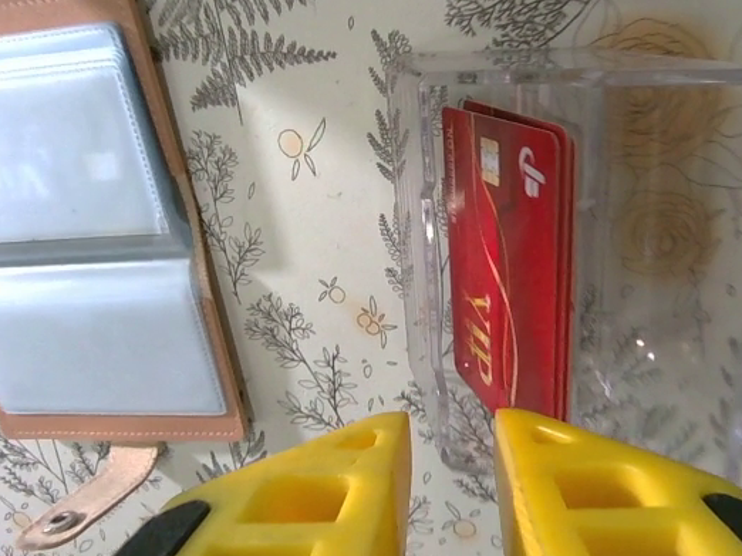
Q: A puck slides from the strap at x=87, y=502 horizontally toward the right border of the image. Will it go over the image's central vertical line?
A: yes
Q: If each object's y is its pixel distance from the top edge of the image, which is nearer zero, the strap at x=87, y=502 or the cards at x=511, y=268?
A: the cards
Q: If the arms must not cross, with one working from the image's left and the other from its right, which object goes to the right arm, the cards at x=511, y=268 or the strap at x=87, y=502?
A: the cards
